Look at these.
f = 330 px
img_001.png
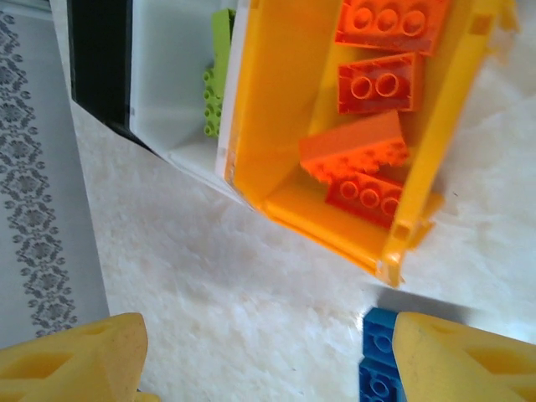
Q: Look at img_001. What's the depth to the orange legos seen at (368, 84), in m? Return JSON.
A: {"estimate_m": 0.21}
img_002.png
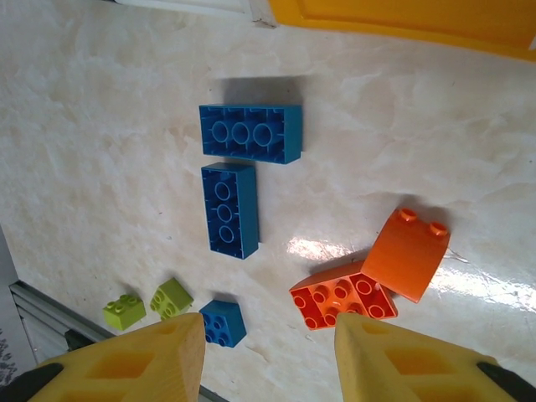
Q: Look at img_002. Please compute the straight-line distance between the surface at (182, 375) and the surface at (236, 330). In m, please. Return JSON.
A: {"estimate_m": 0.22}
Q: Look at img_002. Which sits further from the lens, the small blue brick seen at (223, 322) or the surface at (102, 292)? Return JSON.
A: {"estimate": "surface at (102, 292)"}
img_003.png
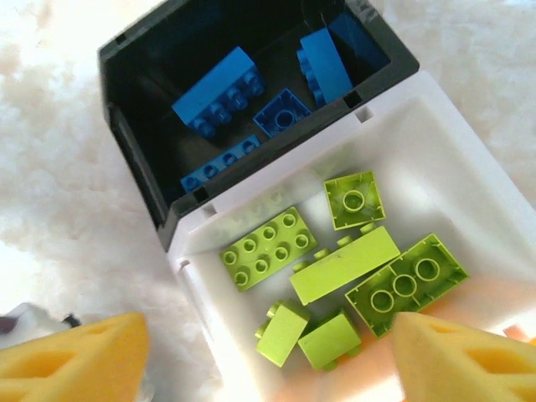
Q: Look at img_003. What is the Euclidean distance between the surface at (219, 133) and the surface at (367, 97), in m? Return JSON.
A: {"estimate_m": 0.13}
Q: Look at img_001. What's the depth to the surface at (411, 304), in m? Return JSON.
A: {"estimate_m": 0.24}
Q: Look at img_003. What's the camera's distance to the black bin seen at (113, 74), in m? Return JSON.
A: {"estimate_m": 0.21}
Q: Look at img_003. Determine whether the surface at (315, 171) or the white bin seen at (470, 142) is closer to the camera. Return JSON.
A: {"estimate": "white bin seen at (470, 142)"}
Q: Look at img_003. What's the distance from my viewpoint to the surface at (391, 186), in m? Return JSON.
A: {"estimate_m": 0.23}
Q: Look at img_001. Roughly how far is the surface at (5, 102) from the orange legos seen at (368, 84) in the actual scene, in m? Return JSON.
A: {"estimate_m": 0.60}
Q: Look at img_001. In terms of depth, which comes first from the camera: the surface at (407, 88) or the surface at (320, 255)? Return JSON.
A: {"estimate": "surface at (407, 88)"}
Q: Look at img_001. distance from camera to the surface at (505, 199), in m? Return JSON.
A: {"estimate_m": 0.19}
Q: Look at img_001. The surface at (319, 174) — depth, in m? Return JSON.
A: {"estimate_m": 0.23}
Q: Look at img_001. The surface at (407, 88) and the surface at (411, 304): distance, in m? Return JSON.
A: {"estimate_m": 0.15}
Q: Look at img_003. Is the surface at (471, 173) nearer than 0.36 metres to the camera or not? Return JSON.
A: {"estimate": true}
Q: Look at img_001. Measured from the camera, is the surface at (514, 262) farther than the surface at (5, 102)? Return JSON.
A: {"estimate": false}
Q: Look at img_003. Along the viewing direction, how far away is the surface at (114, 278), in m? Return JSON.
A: {"estimate_m": 0.27}
